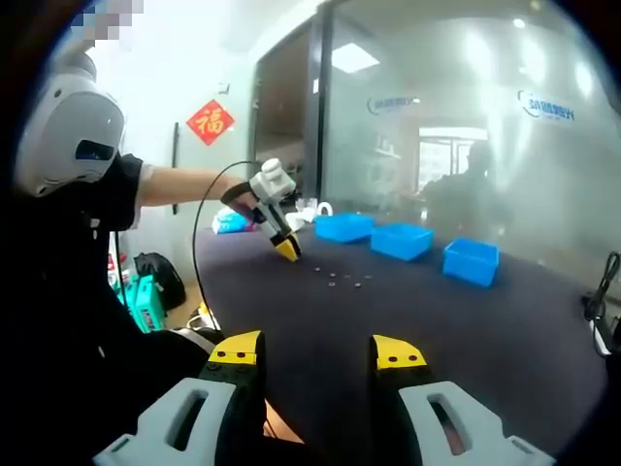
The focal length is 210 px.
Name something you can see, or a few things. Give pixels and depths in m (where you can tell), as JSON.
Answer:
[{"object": "glass wall", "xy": [466, 147]}, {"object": "bins", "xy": [401, 240], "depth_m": 0.429}]

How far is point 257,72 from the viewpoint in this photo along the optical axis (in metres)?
1.43

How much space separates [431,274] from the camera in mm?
358

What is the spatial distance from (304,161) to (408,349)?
1.10 meters

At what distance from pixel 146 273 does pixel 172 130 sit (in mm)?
1176

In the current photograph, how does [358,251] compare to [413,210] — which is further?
[413,210]

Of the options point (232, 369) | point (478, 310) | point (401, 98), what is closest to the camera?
point (232, 369)

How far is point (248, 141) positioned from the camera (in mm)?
1638

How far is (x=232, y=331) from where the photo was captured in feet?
0.65

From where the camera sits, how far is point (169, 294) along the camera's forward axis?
123.2 centimetres

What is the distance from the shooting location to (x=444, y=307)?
244 mm

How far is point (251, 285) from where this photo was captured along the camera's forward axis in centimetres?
30.2

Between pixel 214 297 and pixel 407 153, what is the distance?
0.76 metres

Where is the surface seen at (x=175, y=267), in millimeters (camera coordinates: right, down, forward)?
(-1325, 254, 1513)

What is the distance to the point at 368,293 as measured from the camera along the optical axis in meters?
0.29

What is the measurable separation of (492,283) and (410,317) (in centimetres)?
23.7

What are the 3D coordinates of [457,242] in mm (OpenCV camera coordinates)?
(339, 7, 433)

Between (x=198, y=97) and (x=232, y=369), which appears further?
(x=198, y=97)
